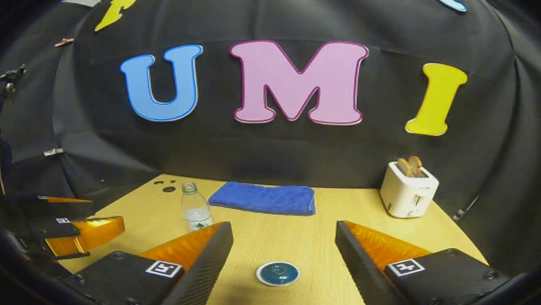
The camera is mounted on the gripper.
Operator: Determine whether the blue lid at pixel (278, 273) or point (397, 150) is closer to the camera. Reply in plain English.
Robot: Closer: the blue lid at pixel (278, 273)
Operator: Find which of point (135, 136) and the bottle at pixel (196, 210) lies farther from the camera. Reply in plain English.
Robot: Point (135, 136) lies farther out.
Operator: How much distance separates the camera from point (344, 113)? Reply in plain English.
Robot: Estimated at 535 millimeters.
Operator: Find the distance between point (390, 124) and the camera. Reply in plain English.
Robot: I'd estimate 529 millimeters.
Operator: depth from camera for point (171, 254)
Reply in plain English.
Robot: 86 millimeters, roughly.
